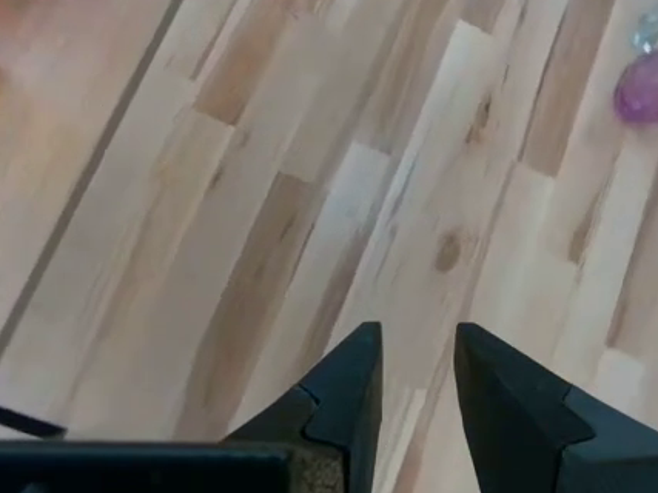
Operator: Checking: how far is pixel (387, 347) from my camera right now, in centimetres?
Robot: 38.9 centimetres
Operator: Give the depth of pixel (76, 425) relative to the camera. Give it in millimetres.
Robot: 366 millimetres
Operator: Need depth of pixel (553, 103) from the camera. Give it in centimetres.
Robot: 43.3 centimetres
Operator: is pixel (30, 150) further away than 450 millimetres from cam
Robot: No
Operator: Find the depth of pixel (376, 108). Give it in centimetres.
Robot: 41.9 centimetres
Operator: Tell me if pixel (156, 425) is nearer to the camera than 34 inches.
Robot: Yes
